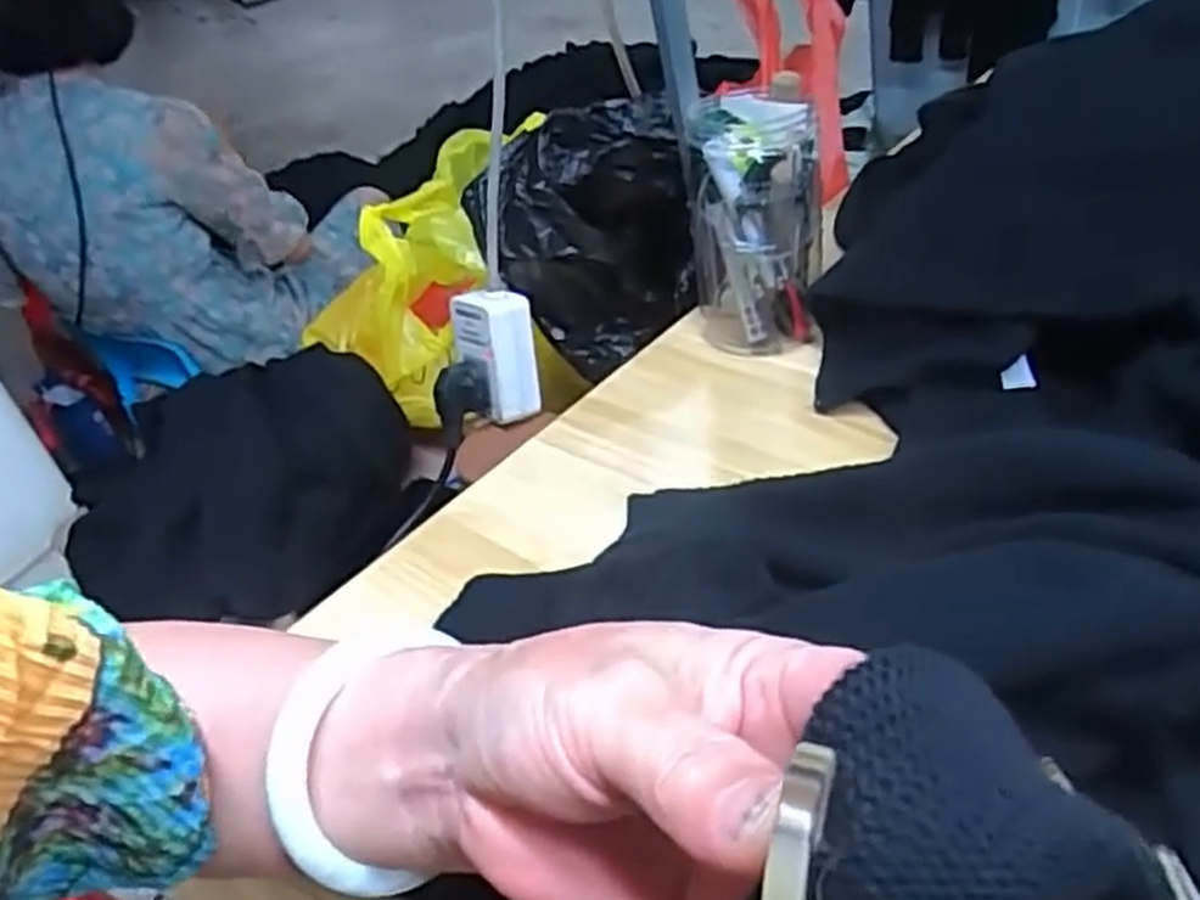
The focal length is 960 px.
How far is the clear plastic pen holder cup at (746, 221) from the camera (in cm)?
63.4
